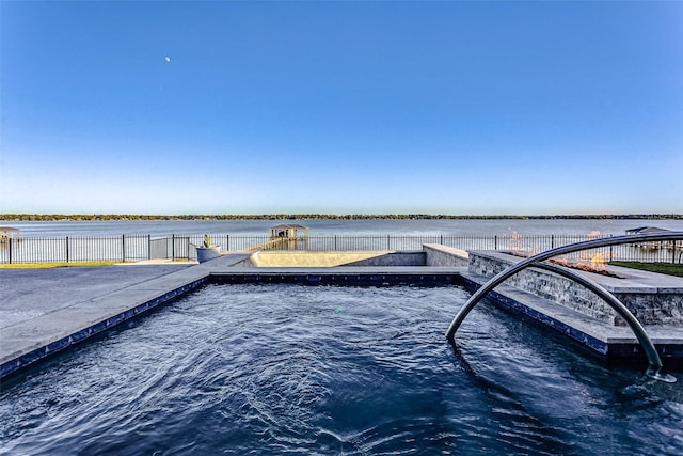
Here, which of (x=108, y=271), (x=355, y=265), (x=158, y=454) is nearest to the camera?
(x=158, y=454)

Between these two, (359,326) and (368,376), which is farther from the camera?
(359,326)

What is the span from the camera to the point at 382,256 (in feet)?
52.0

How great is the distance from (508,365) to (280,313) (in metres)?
4.44

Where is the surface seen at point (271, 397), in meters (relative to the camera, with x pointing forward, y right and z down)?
(3.85, -0.82, 1.99)

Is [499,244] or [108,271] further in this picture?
[499,244]

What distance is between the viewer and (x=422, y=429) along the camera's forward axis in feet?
10.9

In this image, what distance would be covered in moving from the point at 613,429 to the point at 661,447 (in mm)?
349

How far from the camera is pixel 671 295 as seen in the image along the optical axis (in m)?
5.07

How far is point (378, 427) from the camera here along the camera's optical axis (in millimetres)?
3355

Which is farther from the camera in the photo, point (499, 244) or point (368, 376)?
point (499, 244)

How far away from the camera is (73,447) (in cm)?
289

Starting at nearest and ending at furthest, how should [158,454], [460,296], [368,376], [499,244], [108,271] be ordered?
[158,454] < [368,376] < [460,296] < [108,271] < [499,244]

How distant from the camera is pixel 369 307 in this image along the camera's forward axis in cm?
765

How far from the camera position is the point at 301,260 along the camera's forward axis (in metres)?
15.3

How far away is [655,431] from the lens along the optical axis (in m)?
3.26

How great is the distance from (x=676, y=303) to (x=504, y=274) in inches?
118

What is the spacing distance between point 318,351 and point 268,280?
534cm

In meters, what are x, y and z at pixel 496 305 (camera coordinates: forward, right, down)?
(7.53, 3.56, 1.78)

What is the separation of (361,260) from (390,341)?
1039cm

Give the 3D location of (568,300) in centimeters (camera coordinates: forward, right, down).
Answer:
(617, 425, 136)

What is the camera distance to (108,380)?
4137mm

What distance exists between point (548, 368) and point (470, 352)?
1031 millimetres
